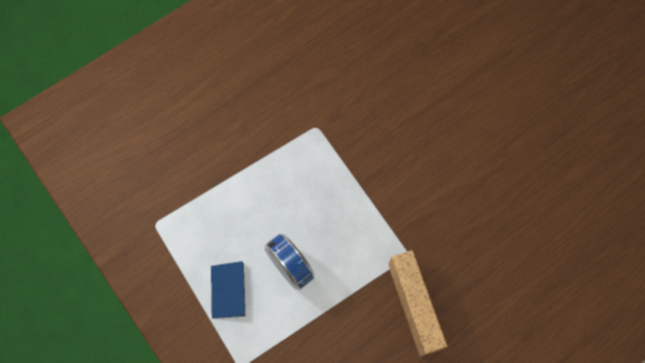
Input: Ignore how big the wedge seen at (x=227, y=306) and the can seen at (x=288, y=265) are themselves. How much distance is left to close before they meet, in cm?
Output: 3.9
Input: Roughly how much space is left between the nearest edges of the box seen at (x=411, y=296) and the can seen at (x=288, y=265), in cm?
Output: 11.6
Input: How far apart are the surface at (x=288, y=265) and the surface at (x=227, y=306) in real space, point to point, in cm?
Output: 12.9
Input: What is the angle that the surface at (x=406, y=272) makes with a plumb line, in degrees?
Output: 90
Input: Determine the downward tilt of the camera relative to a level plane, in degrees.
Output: 71
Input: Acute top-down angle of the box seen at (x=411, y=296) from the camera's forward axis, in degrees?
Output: 18
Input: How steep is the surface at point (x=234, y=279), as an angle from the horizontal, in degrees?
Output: 19
